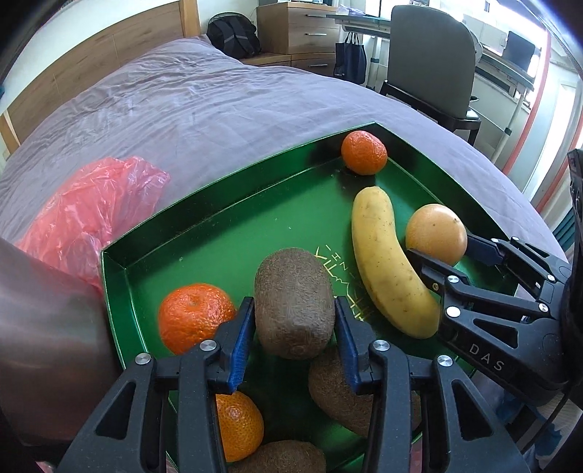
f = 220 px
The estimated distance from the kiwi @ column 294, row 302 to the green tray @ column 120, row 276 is 15.3 centimetres.
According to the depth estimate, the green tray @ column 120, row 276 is 14.5 centimetres from the camera.
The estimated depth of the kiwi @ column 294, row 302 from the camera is 9.2 centimetres.
